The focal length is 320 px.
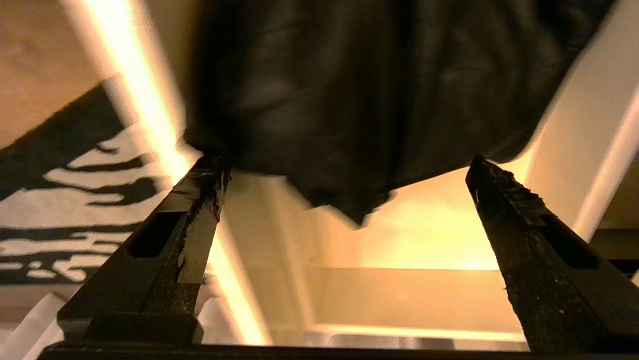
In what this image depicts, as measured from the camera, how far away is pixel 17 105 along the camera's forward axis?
1.904 ft

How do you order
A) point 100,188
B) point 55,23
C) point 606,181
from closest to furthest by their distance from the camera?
point 606,181
point 55,23
point 100,188

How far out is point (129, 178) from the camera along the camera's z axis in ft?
2.160

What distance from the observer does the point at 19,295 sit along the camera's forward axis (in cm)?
96.5

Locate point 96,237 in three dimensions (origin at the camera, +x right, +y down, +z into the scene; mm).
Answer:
(-539, 135, 774)

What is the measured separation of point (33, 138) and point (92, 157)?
0.111m

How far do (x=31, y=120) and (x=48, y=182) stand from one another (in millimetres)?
153

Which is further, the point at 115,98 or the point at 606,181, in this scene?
the point at 115,98

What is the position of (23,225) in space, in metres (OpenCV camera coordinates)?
(-0.718, 0.108, 0.777)

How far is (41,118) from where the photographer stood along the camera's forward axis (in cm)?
59.1

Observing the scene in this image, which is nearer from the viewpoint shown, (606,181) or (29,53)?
(606,181)

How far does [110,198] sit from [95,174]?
6.4cm

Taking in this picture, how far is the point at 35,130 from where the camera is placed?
608 millimetres

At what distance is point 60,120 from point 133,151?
134 mm

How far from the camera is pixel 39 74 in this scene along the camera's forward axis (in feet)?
1.778

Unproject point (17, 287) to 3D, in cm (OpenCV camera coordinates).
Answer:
(-88.8, 31.1, 94.3)

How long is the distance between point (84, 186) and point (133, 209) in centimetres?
10.5

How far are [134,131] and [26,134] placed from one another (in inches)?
8.80

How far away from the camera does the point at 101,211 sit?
722mm

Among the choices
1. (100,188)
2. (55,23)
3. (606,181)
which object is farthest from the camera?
(100,188)

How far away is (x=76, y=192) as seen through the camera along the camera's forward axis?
0.693 metres

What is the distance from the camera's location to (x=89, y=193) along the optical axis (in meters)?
0.691
